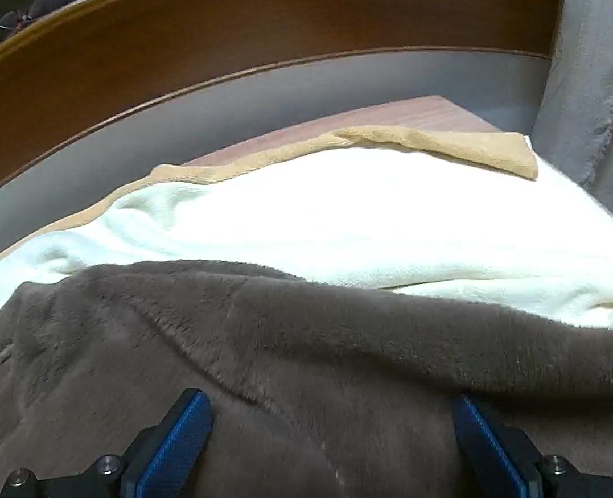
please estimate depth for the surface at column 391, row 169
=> The depth is 236 mm.
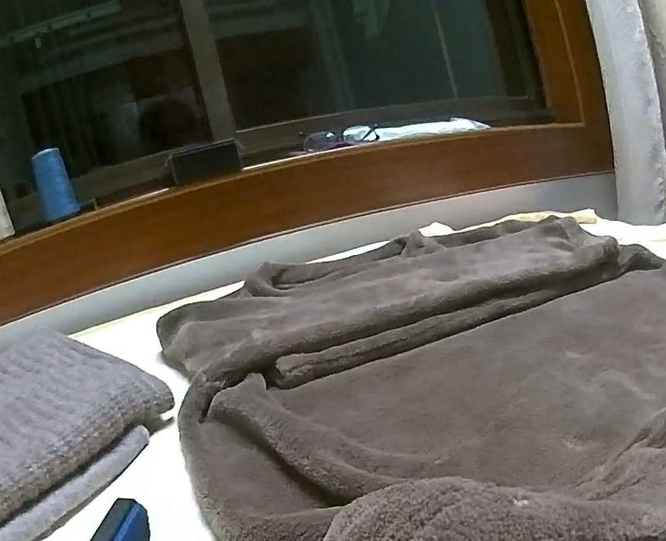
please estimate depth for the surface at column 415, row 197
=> The depth is 842 mm.
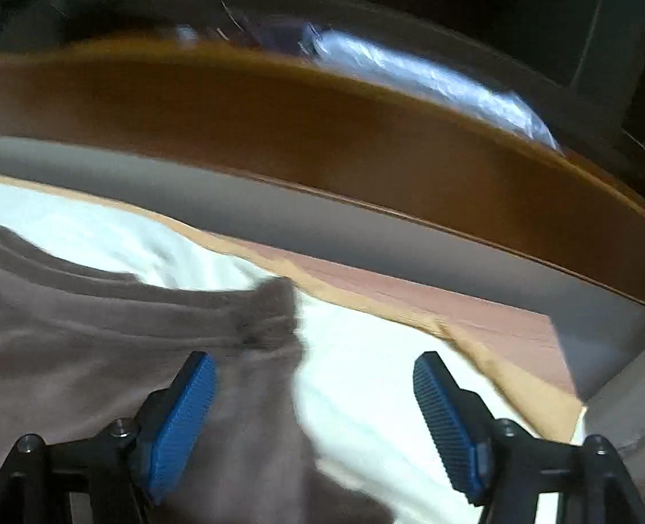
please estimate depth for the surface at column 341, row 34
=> The depth is 252 mm.
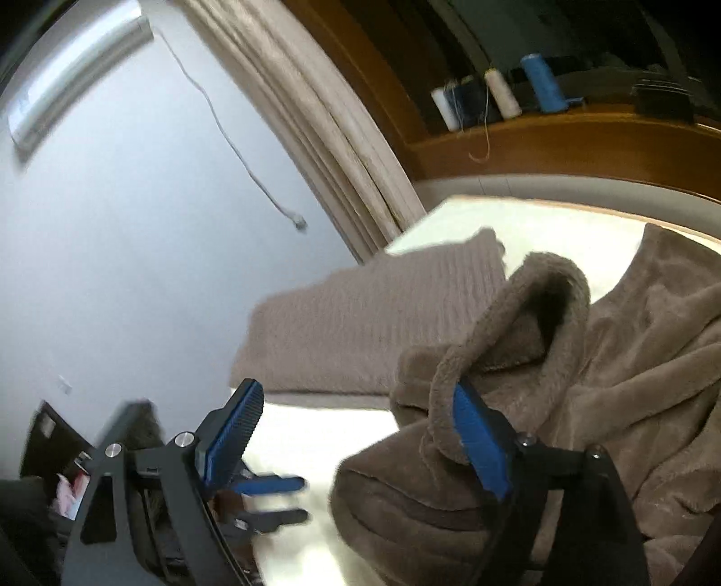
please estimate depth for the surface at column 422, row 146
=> The depth is 651 mm.
